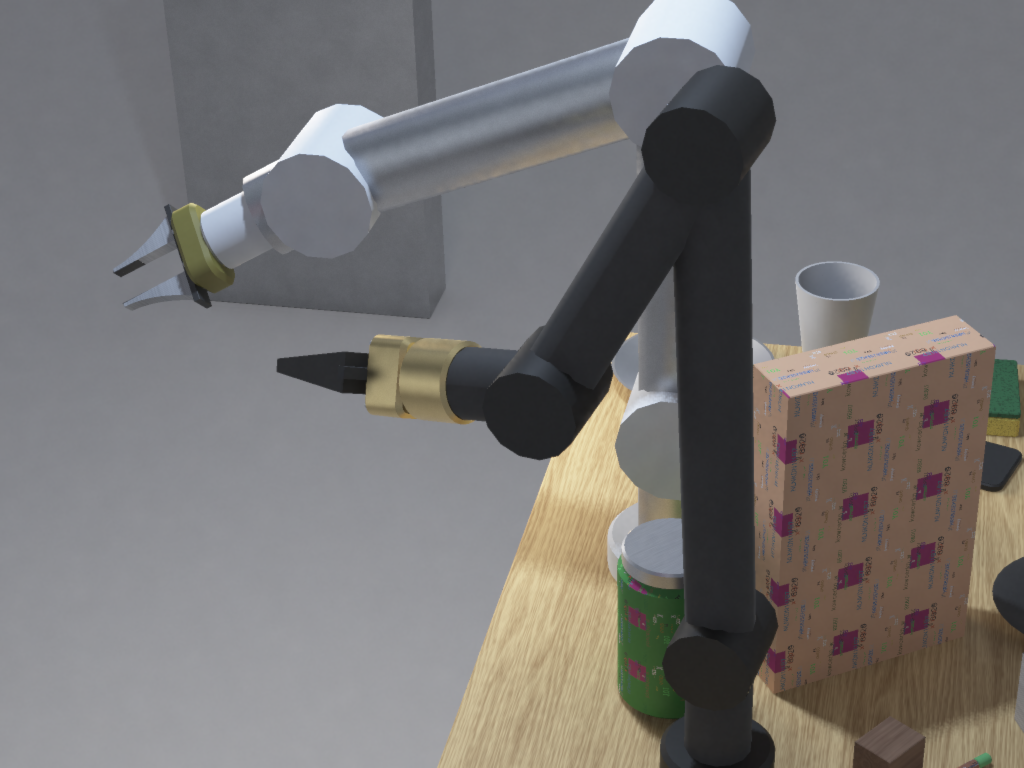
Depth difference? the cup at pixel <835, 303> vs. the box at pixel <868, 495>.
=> 0.44 m
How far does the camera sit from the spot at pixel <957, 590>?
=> 1.67 m
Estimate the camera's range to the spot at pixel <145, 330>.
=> 4.07 m
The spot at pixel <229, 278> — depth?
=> 1.76 m
